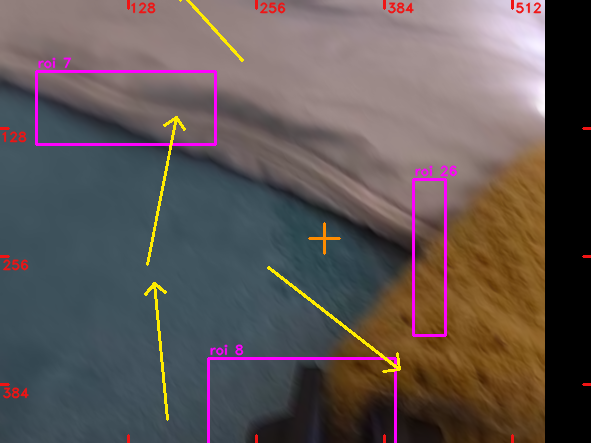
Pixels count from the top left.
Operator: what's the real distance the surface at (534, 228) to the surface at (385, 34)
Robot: 19.4 cm
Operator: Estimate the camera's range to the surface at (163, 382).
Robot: 13.7 cm
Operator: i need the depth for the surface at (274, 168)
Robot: 19.6 cm
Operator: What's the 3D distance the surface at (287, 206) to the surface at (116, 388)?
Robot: 9.6 cm
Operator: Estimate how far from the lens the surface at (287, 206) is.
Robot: 19.3 cm
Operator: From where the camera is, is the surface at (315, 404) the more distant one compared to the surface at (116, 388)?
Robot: no
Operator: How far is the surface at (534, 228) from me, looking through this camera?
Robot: 14.6 cm
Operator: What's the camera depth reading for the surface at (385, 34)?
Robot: 29.6 cm
